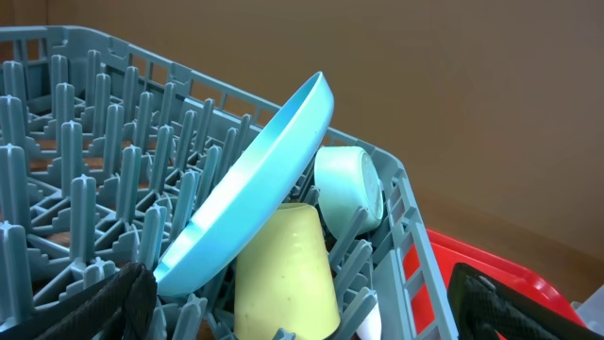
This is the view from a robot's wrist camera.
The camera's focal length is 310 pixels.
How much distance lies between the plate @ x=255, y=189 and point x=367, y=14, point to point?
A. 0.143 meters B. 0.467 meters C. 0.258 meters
B

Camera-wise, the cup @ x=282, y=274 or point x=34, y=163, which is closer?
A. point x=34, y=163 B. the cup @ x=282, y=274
B

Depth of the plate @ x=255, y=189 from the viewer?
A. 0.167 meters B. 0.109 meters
A

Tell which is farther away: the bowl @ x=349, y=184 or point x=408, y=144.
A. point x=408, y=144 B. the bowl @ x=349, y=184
A

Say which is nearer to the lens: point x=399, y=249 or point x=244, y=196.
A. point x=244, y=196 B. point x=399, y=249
A

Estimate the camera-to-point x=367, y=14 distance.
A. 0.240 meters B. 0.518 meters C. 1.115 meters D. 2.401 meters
B

